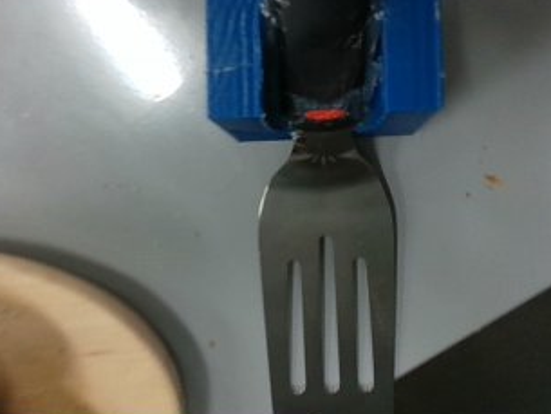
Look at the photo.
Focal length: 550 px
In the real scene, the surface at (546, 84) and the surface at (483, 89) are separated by 0.018 m, point to point.
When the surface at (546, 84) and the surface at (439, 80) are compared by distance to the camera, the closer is the surface at (439, 80).
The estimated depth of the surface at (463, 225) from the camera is 0.173 m.
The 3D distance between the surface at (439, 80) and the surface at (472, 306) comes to 0.093 m.
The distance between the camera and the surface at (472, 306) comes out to 0.180 m.
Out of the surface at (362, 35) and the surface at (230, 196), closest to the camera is the surface at (362, 35).
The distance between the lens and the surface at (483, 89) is 0.161 m.
